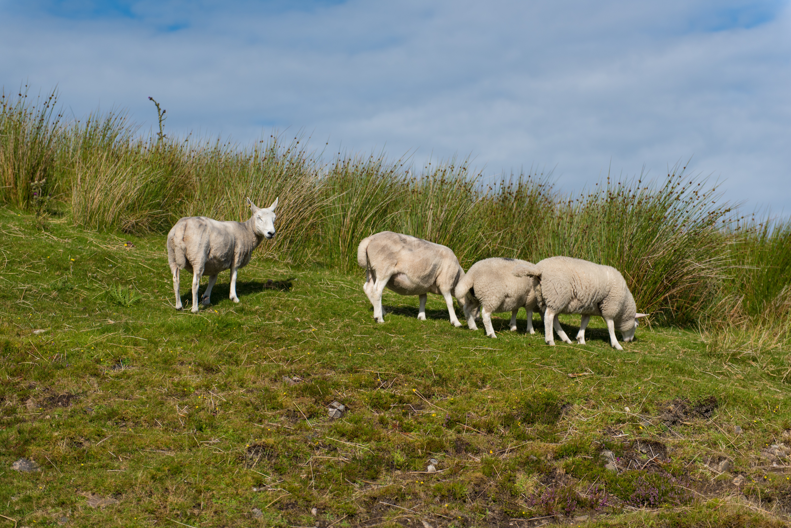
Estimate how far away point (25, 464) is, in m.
5.156
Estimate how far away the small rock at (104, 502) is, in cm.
471.1
